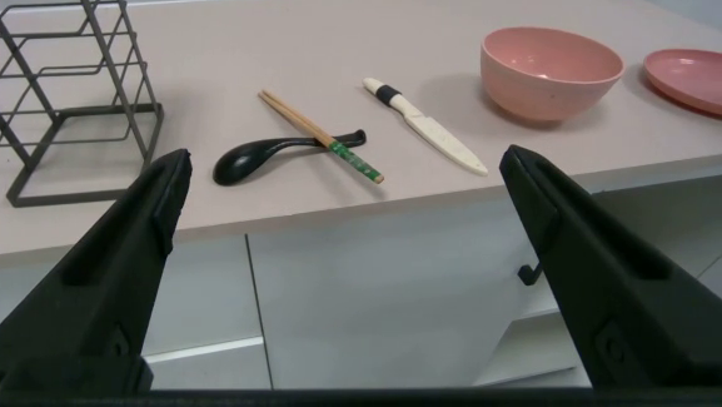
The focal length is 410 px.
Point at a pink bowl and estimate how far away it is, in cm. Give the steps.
Position in the image: (553, 88)
Endpoints: (482, 74), (621, 74)
Size in pixels = 621 - 482 = 139 px
Physical size ≈ 14.2 cm
Depth = focal length · physical size / size in pixels = 410 · 14.2 / 139 = 41.9 cm
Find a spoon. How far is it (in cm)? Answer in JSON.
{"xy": [244, 158], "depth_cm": 38.0}
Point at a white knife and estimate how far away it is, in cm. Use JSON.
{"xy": [423, 124], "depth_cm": 44.9}
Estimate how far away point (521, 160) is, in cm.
11.7
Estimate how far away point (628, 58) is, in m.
0.606
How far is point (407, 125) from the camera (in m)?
0.461
